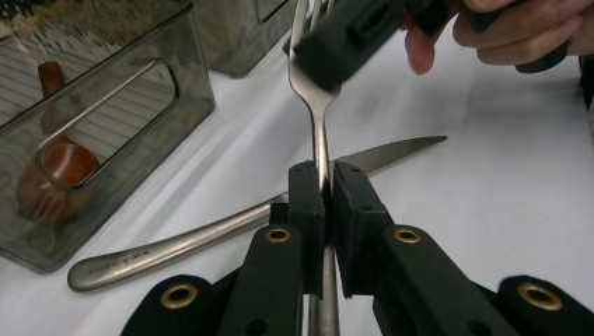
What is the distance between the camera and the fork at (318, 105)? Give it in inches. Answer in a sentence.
The fork at (318, 105) appears at a camera distance of 4.0 inches.
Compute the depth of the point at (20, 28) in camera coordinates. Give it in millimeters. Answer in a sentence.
The point at (20, 28) lies at roughly 289 millimeters from the camera.
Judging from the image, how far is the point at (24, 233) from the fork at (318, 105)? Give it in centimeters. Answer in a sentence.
The distance separating the point at (24, 233) and the fork at (318, 105) is roughly 14.1 centimeters.
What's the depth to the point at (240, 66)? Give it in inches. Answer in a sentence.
The point at (240, 66) has a depth from the camera of 9.9 inches.
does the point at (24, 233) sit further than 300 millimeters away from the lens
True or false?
False.
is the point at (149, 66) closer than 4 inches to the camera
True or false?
False.
